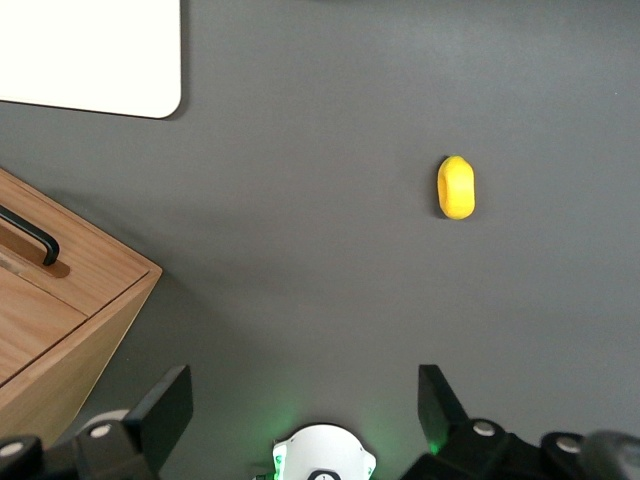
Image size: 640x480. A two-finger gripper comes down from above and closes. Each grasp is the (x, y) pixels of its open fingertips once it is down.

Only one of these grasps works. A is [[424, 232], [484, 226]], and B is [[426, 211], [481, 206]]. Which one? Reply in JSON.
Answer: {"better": "B", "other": "misses"}

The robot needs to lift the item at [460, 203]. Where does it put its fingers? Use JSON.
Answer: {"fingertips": [[425, 193], [481, 181]]}

